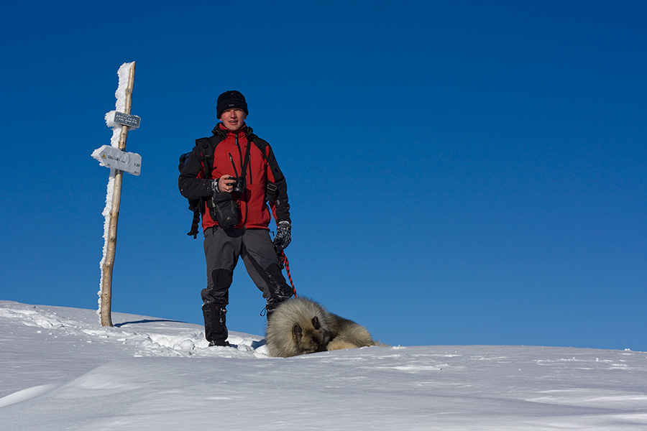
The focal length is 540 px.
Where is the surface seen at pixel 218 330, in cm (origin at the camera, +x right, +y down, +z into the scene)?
(-118, 129, 606)

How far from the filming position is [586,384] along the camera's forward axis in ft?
8.15

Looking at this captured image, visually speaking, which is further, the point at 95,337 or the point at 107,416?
the point at 95,337

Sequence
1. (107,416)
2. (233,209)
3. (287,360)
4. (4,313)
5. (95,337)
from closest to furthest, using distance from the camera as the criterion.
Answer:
(107,416) < (287,360) < (233,209) < (95,337) < (4,313)

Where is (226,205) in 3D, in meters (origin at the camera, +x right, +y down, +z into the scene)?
(-1.05, -0.10, 5.81)

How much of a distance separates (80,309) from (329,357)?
8447 millimetres

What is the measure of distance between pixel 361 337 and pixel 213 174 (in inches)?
97.1

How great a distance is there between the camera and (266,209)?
6363mm

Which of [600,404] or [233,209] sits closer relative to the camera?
[600,404]

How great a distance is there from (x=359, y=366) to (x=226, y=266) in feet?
10.1

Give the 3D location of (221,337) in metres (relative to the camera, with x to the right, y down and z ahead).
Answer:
(-1.15, 1.39, 6.09)

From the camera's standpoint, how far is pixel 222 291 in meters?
6.09

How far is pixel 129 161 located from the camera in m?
9.11

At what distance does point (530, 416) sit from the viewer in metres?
1.71

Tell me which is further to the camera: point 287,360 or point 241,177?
point 241,177

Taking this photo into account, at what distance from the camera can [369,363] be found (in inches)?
137

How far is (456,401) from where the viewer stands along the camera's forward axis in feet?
6.77

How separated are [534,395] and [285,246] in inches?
174

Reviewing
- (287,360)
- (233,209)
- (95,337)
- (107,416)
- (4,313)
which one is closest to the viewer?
(107,416)

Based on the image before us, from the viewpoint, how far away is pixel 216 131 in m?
6.25

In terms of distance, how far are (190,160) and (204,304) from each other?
1.66 meters

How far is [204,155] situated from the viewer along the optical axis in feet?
20.1

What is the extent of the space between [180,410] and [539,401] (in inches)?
53.5
